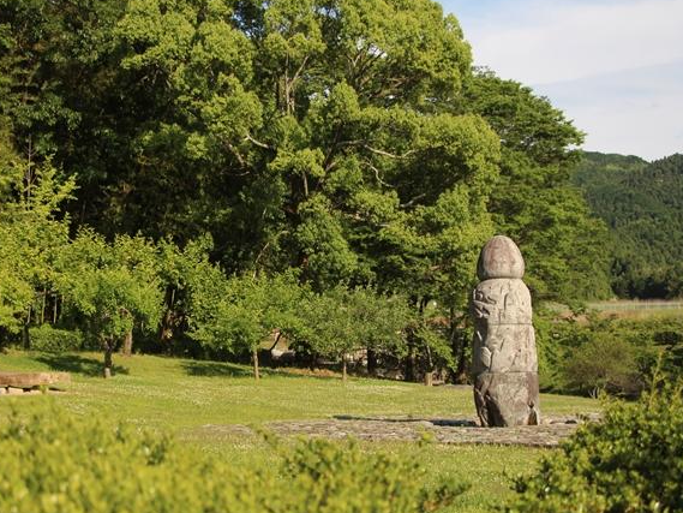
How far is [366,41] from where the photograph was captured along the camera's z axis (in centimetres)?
4049

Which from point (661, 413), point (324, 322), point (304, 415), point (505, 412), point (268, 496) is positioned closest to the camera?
point (268, 496)

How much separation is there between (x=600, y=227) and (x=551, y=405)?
24.3 meters

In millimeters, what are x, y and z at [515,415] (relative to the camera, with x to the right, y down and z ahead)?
(3737, 3406, 20486)

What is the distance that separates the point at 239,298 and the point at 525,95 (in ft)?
70.8

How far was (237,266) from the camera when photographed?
46.9 m

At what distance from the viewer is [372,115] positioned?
40066mm

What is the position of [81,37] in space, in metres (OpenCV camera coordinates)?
(-12.11, -10.15, 43.77)

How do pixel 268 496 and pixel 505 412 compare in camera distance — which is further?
pixel 505 412

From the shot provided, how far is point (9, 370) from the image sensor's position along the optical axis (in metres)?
33.3

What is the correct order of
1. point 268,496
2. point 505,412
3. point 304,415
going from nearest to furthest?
point 268,496, point 505,412, point 304,415

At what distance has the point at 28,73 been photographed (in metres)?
45.4

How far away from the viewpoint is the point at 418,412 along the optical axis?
2732cm

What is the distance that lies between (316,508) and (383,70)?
37500 millimetres

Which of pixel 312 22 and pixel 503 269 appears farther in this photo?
pixel 312 22

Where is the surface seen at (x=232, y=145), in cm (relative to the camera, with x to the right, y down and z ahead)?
(-467, -472, 4041)

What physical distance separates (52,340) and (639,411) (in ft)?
120

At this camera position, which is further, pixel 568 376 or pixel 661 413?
pixel 568 376

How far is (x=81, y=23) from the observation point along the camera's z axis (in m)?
45.1

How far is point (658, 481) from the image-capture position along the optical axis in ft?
26.1

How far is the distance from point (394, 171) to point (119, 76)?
46.9 ft

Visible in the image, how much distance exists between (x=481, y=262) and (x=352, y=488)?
15.1 metres

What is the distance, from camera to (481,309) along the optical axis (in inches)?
818
